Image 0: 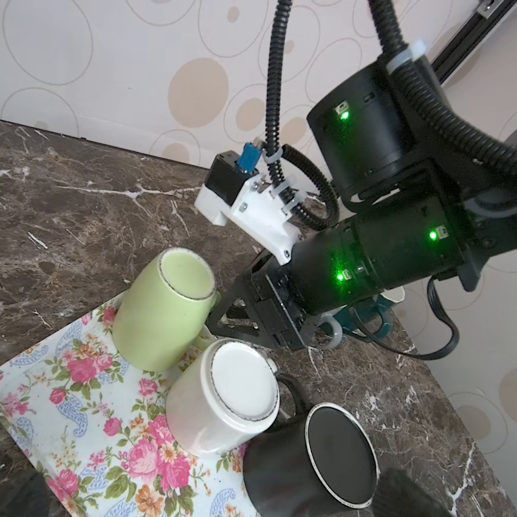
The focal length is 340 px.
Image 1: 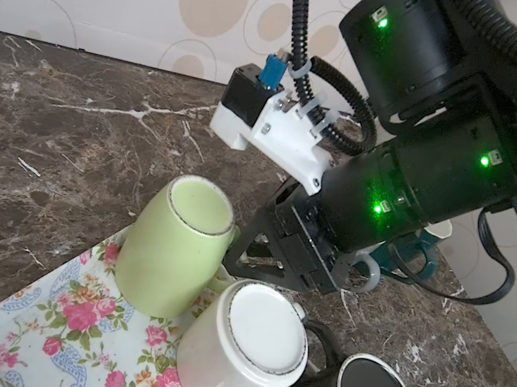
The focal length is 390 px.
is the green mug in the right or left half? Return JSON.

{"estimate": "left"}

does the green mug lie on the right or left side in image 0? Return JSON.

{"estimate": "left"}

